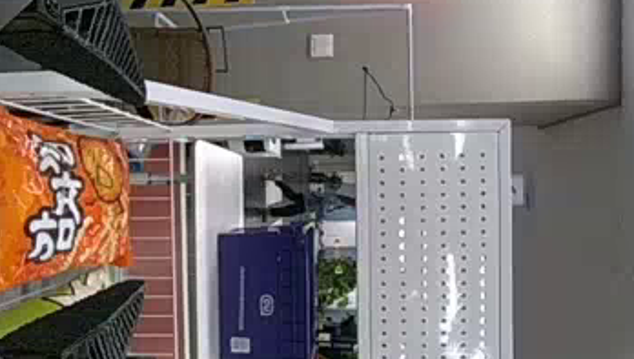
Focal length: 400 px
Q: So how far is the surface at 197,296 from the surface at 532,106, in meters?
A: Estimated: 2.049 m.
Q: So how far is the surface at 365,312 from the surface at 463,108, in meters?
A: Estimated: 1.983 m.
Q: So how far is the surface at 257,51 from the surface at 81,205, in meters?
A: Estimated: 2.064 m.
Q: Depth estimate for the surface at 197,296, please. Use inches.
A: Estimated at 48.7 in.
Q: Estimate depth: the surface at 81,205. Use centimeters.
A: The depth is 35.3 cm.
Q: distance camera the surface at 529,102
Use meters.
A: It's about 2.173 m away.
